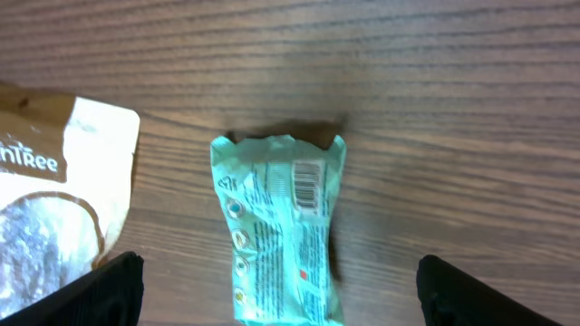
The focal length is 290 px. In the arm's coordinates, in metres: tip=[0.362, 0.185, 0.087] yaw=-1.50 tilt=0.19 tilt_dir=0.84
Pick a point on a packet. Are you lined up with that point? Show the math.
Packet: pixel (282, 225)
Where the gripper would land: (303, 195)
Error right in the image ≈ -0.012 m
Error up in the image ≈ -0.022 m
Image right, in the arm's axes = (cos(yaw), sin(yaw)) = (cos(-1.50), sin(-1.50)) = (0.071, -0.997)
Image up, in the arm's axes = (-sin(yaw), cos(yaw)) = (0.997, 0.071)
Move = error right × image right + error up × image up = -0.012 × (0.071, -0.997) + (-0.022) × (0.997, 0.071) = (-0.023, 0.010) m
Target = tip + move = (0.362, 0.185) + (-0.023, 0.010) = (0.339, 0.195) m
Length of the move = √((-0.023)² + 0.010²) = 0.025 m
Lined up (within 0.02 m)? 0.025 ≥ 0.02, so no
